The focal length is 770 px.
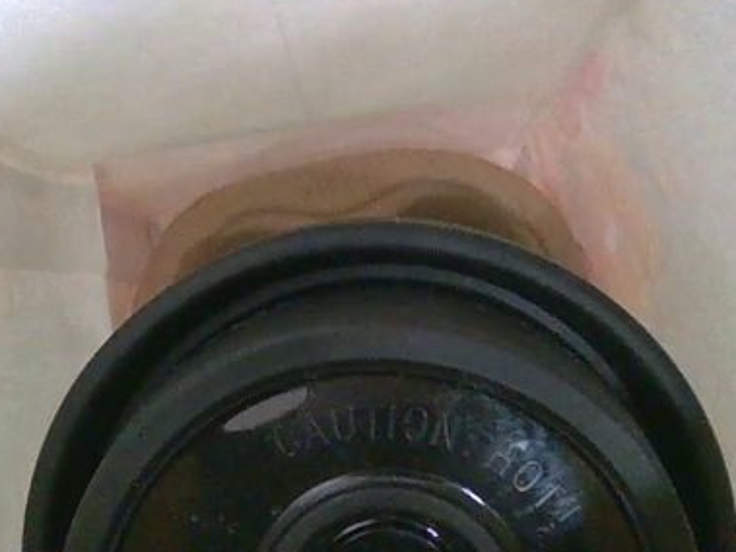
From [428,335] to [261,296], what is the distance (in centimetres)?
2.3

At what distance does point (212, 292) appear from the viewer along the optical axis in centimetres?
9.1

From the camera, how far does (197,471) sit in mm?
81

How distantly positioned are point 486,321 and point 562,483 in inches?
0.76

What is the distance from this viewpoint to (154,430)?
0.259 ft

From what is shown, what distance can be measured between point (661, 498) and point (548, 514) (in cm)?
1.2

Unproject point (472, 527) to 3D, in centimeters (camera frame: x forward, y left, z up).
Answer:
(7.9, -1.1, -2.6)

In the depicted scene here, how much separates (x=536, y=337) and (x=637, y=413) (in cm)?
1.9

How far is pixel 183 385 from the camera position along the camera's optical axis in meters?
0.079

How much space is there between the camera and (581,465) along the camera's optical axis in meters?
0.080

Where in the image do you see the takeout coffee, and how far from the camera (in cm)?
[385, 533], 8.0 cm

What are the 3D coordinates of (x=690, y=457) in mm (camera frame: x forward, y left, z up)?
(95, -41, -23)

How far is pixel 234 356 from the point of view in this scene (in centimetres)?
7.9

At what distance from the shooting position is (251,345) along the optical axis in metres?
0.079

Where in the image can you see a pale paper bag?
[327, 26]

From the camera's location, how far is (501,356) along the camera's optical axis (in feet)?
0.256
